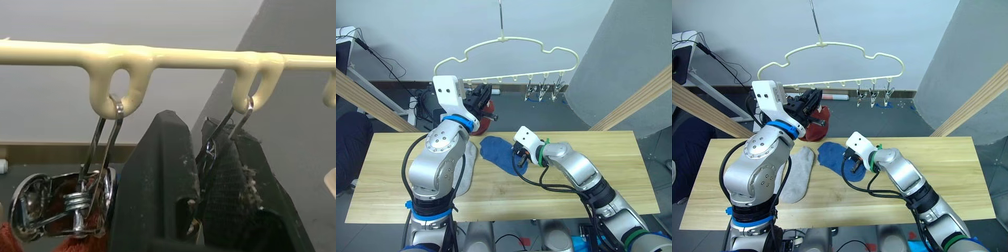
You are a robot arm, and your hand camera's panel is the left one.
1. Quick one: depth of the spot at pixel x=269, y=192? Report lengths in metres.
0.067
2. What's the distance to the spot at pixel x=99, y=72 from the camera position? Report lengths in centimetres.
7.9
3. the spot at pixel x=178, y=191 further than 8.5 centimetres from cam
No.
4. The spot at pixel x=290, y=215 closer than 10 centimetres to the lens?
Yes.
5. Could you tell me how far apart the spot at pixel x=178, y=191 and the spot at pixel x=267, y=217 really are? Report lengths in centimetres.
1.8
